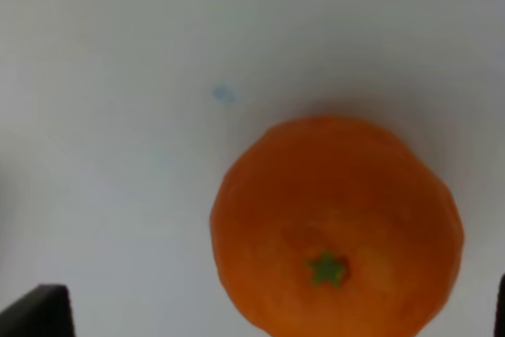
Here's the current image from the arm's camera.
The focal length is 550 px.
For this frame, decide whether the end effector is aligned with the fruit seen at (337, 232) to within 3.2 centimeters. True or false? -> True
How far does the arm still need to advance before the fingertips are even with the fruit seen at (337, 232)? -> Approximately 0.024 meters
